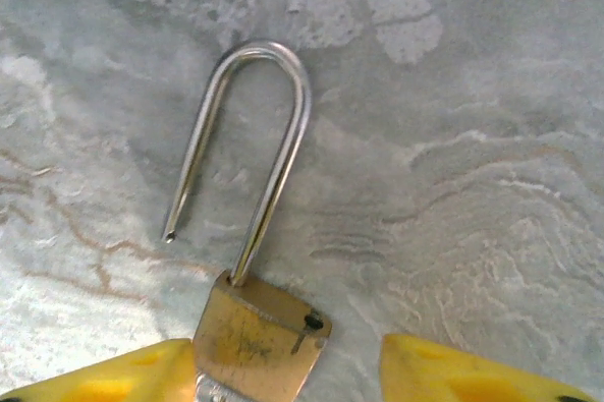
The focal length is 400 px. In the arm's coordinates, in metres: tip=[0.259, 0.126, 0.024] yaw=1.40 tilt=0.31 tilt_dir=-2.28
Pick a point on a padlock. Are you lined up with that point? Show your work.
Padlock: at (261, 338)
Where the gripper would land: (289, 356)
Error right in the picture: about -0.006 m
Error up in the picture: about 0.005 m
Picture right, in the arm's axes = (cos(yaw), sin(yaw)) = (cos(1.40), sin(1.40)) = (0.170, 0.985)
Picture up, in the arm's axes = (-sin(yaw), cos(yaw)) = (-0.985, 0.170)
Move = error right * picture right + error up * picture up = -0.006 * (0.170, 0.985) + 0.005 * (-0.985, 0.170) = (-0.006, -0.005) m
Goal = tip + move = (0.259, 0.126) + (-0.006, -0.005) = (0.253, 0.121) m
Length of the move = sqrt((-0.006)^2 + (-0.005)^2) = 0.008 m
Lined up (within 0.02 m)? 0.008 < 0.02, so yes
